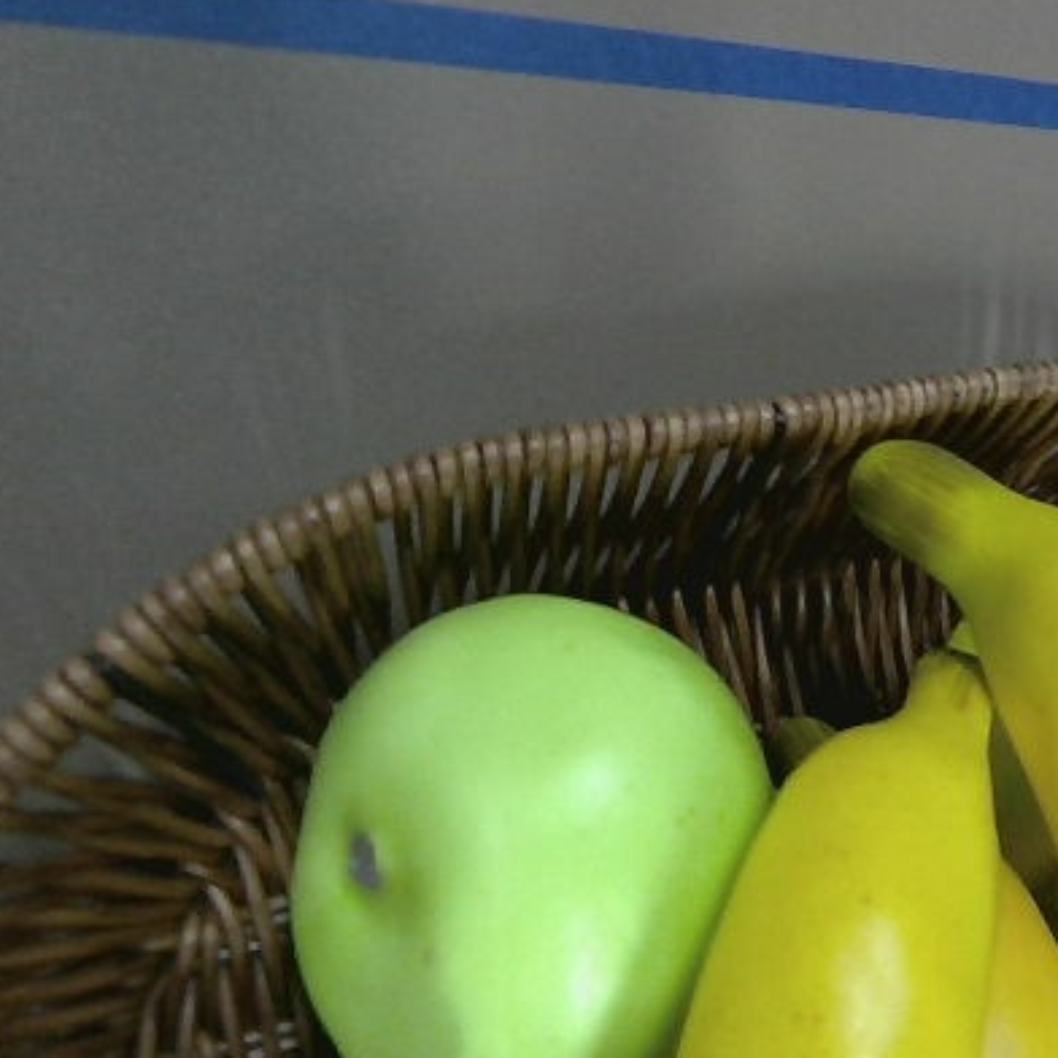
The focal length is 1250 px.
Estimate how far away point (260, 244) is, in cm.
20.0
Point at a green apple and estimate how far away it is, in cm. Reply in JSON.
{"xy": [535, 808], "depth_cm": 15.5}
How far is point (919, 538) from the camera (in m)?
0.193
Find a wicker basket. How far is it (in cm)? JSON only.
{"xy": [66, 975], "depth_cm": 17.8}
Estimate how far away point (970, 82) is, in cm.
26.1
